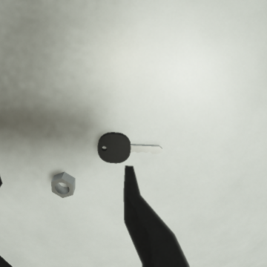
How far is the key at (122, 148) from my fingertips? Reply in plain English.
The straight-line distance between the gripper tips and the key at (122, 148) is 6.3 cm.
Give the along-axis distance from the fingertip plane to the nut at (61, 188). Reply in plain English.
To be level with the nut at (61, 188), the gripper must still advance 5.0 cm.
